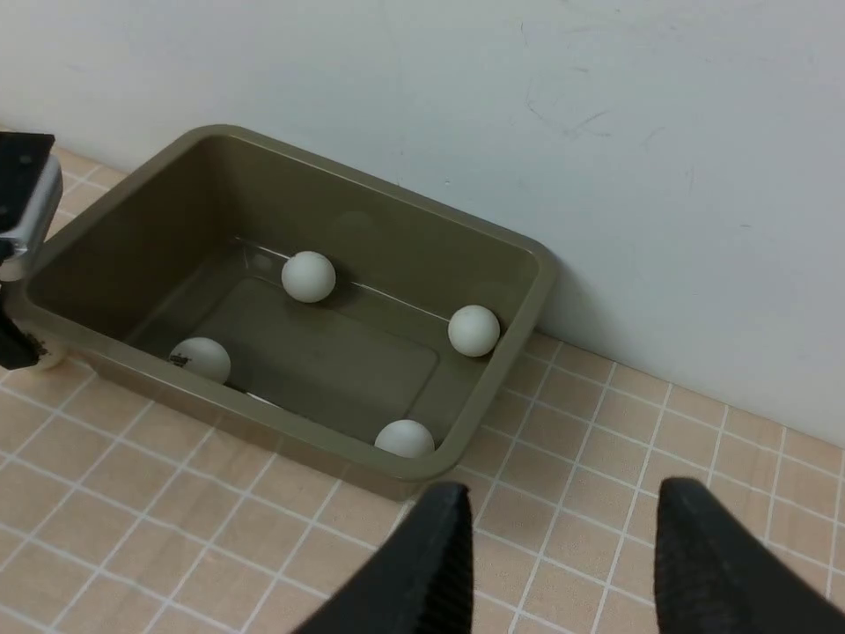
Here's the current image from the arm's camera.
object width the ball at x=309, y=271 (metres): 0.039
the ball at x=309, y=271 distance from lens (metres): 0.616
